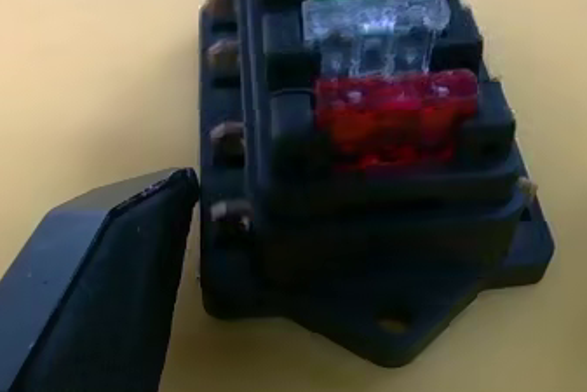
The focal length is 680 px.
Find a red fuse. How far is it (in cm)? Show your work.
Pixel: (384, 121)
Edge pixels: (318, 125), (472, 115)
Apparent size = √((472 - 318)² + (125 - 115)²) = 154 px
Physical size ≈ 2.0 cm
Distance = focal length · physical size / apparent size = 680 · 2.0 / 154 = 8.8 cm
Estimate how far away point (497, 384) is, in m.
0.099
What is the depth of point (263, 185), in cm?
8.7
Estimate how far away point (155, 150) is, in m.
0.123
